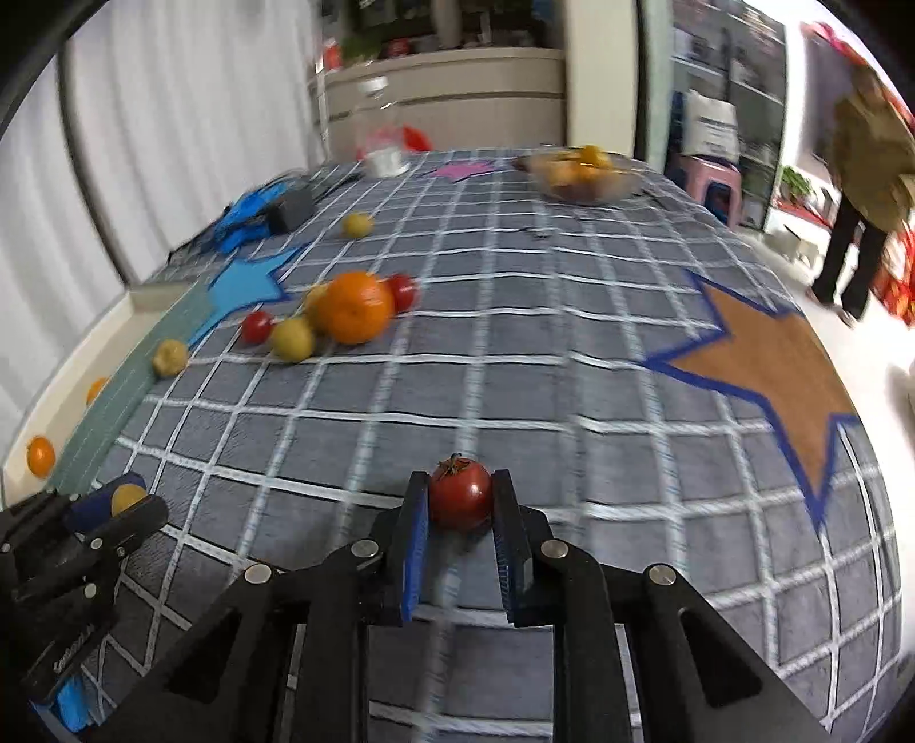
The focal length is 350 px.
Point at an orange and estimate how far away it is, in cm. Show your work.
Pixel: (357, 305)
Opposite edges: (329, 333), (381, 282)
Span in pixels = sqrt((381 - 329)^2 + (333 - 282)^2) = 73 px
Real span ≈ 3.8 cm
Depth = focal length * real span / span in pixels = 350 * 3.8 / 73 = 18.2 cm
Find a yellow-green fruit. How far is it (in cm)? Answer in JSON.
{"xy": [290, 336], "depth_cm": 17.4}
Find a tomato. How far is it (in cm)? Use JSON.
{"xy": [458, 488], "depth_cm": 10.5}
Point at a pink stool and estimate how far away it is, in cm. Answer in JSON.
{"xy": [703, 174], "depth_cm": 103.8}
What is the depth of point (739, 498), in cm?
10.9
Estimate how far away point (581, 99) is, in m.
0.96
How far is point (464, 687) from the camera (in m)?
0.08
